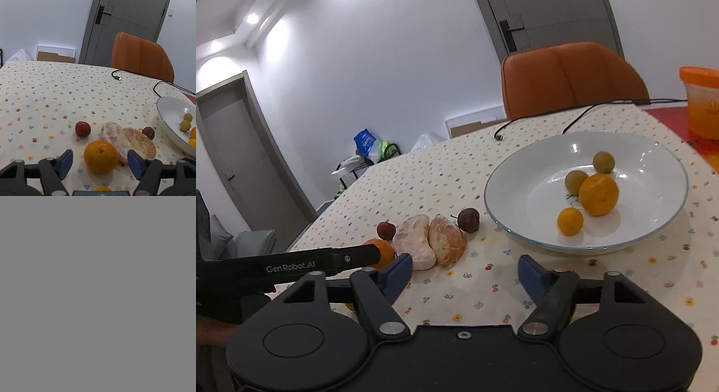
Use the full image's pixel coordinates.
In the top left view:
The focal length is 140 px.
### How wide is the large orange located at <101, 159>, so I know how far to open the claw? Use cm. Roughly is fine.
4

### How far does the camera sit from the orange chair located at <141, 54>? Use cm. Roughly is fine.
68

